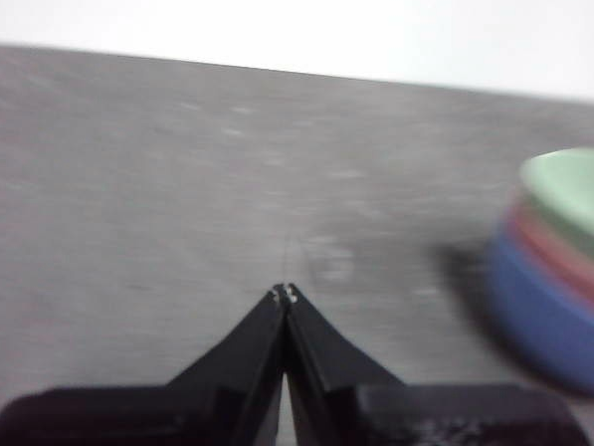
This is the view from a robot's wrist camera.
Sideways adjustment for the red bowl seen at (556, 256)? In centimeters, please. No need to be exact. right: 14
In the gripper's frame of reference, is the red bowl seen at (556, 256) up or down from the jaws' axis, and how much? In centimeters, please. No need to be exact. down: 3
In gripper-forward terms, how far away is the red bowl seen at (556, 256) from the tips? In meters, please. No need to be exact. 0.10
